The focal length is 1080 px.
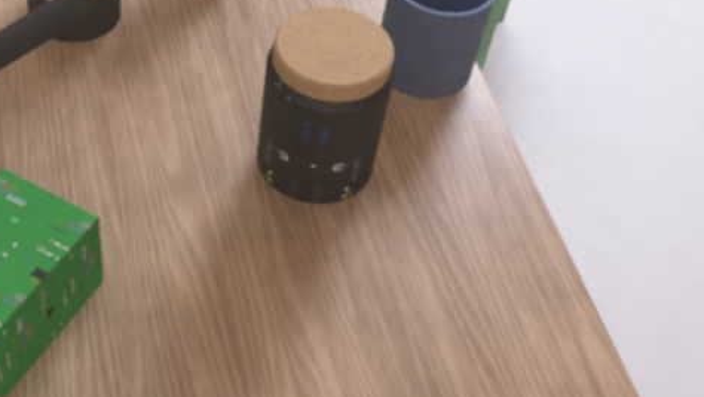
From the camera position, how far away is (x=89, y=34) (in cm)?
85.4

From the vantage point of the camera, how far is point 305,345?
0.70 metres

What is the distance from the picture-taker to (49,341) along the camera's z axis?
2.193 feet

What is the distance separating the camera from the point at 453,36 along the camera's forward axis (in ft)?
2.69

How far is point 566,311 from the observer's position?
749 millimetres

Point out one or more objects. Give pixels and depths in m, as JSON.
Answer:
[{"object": "mug", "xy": [434, 36], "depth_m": 0.818}, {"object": "jar", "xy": [324, 104], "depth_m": 0.703}]

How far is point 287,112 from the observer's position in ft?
2.35

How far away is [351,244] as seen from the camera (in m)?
0.76

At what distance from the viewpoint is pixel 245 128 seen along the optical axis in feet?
2.69
